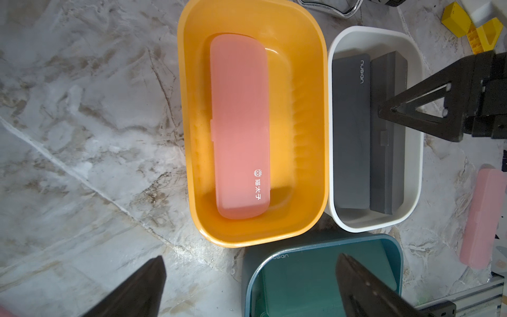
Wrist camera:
Q1. Left or right: which way must the jaws travel to line up with the yellow tub @ [186, 110]? Answer in a sentence.
A1. With the gripper as reference, the yellow tub @ [186, 110] sits to the left.

Q2. What distance is the smooth pink oblong pencil case @ [238, 129] from the robot's fingertips? Roughly is fine. Answer in a sentence.
A2. Distance from the claw tips to the smooth pink oblong pencil case @ [238, 129] is estimated at 159 millimetres.

Q3. 200 millimetres forward along the gripper axis — would that still leave it short of the yellow tub @ [186, 110]?
A3. No.

